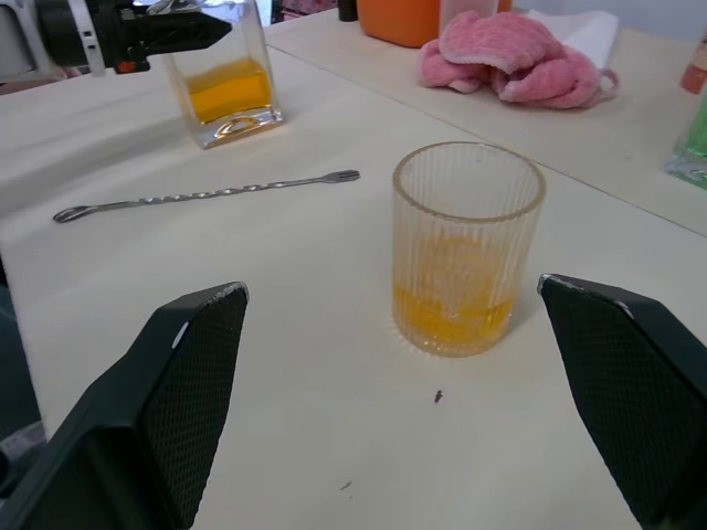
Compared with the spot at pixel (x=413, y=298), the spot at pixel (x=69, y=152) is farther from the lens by 20 centimetres.
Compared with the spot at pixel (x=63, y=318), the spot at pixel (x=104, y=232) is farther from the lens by 6 centimetres.
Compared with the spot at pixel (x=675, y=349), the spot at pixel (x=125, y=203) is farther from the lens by 29 centimetres.
